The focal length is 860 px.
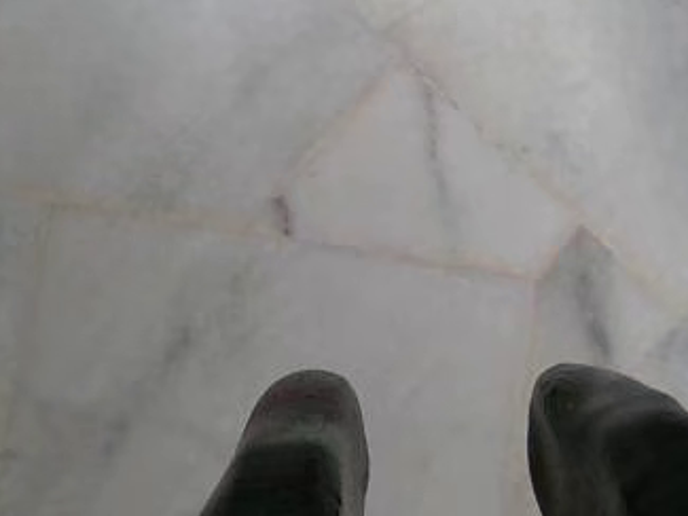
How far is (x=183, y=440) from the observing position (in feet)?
2.166

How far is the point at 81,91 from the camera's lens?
28.65 inches

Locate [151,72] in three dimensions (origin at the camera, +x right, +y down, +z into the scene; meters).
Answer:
(-0.160, -0.152, 0.727)

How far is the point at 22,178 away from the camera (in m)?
0.715

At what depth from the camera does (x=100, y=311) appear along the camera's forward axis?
0.686 metres

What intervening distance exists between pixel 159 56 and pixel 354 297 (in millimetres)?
262

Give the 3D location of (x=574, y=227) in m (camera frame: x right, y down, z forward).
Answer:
(0.183, -0.023, 0.679)

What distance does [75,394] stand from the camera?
673 millimetres

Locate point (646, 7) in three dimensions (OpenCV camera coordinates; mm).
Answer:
(250, -205, 718)

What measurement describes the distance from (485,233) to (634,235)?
0.385 ft

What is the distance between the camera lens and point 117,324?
26.90 inches

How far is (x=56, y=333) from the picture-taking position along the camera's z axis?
685 millimetres

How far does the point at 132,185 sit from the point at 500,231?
301mm

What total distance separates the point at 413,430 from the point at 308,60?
0.315 meters

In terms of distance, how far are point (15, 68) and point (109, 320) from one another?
0.232 m

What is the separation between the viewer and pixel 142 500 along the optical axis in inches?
25.66

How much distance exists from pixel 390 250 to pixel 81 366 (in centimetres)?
26.3

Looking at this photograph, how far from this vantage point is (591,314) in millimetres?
664
